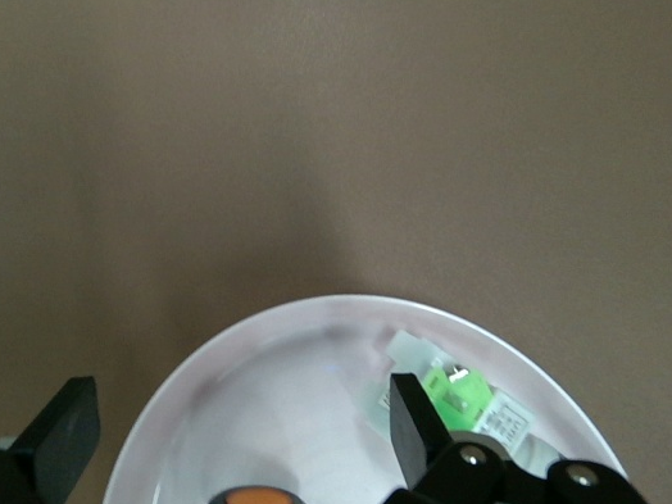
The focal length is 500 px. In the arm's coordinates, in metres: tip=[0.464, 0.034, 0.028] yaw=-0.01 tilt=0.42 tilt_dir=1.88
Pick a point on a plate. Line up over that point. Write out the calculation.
Plate: at (266, 409)
Where the gripper would land: (259, 378)
Offset right in the picture ≈ 0.002 m
Offset up in the picture ≈ -0.012 m
Picture right, in the arm's axes = (cos(yaw), sin(yaw)) = (cos(-0.01), sin(-0.01)) = (1.000, -0.010)
Picture up, in the arm's axes = (-sin(yaw), cos(yaw)) = (0.010, 1.000)
Move = offset right × picture right + offset up × picture up = 0.002 × (1.000, -0.010) + (-0.012) × (0.010, 1.000) = (0.002, -0.012) m
Target = tip + move = (0.464, 0.034) + (0.002, -0.012) = (0.466, 0.022) m
Distance to move = √(0.002² + (-0.012)²) = 0.012 m
Already lined up (within 0.02 m)? 0.012 < 0.02, so yes
